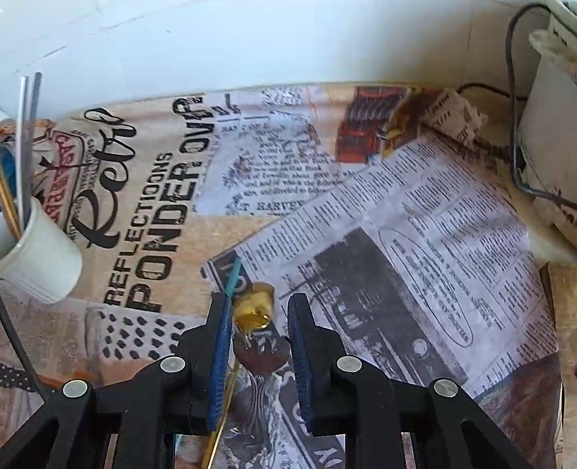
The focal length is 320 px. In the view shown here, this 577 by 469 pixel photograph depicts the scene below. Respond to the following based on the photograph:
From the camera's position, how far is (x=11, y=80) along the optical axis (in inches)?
12.54

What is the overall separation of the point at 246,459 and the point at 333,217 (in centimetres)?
22.6

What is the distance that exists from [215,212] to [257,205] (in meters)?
0.044

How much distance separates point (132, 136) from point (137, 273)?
0.236m

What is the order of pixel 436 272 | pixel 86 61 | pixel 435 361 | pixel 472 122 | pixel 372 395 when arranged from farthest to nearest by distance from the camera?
1. pixel 86 61
2. pixel 472 122
3. pixel 436 272
4. pixel 435 361
5. pixel 372 395

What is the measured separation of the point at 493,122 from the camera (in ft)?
1.063

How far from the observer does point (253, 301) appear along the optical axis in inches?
10.39

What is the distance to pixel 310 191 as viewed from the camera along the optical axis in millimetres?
326

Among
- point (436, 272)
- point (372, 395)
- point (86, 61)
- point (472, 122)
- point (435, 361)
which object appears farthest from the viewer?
point (86, 61)

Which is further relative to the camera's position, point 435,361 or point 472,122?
point 472,122

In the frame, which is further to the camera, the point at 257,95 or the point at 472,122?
the point at 257,95

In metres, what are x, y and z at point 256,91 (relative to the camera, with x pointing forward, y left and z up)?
(0.345, 0.035, 0.167)

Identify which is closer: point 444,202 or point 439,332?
point 439,332

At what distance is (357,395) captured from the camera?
66 millimetres

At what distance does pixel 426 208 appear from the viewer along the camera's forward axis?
0.300 meters

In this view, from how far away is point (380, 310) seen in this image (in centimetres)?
25.0

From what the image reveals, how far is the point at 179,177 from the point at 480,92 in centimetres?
39.5

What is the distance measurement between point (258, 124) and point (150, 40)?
179mm

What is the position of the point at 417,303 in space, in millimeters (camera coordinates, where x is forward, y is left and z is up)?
(249, -110, -58)

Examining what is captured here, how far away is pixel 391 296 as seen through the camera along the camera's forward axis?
25.5 centimetres

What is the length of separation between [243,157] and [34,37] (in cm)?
35.8

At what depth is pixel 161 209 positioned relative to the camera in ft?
1.098

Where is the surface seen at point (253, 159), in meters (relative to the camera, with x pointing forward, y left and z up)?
(0.361, 0.040, 0.086)
